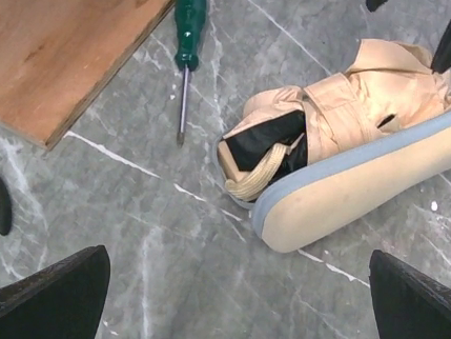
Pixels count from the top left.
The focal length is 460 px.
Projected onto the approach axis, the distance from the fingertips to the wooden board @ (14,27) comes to 26.9 centimeters.
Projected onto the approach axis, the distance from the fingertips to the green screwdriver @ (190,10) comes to 29.4 centimeters.
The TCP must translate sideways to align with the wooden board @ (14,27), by 19.8 centimeters left.
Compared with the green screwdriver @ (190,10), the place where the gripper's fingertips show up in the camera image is lower.
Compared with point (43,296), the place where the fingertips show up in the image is higher.
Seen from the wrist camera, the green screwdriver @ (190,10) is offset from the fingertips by 5.3 centimeters left.
